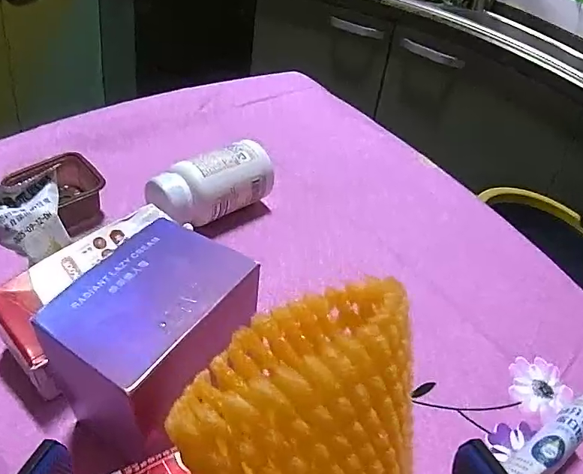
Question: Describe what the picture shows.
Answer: A table with a pink floral covering holds a purple cream box, a white bottle lying on its side, a small brown tray and an orange-yellow latticed object, with dark cabinets behind.

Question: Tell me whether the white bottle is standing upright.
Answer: No, it's lying down.

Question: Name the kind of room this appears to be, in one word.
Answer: Kitchen

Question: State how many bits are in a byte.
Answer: Eight bits

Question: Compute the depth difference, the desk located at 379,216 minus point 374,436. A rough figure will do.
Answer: 10 in.

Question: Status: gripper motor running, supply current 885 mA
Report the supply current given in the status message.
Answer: The supply current is 885 mA.

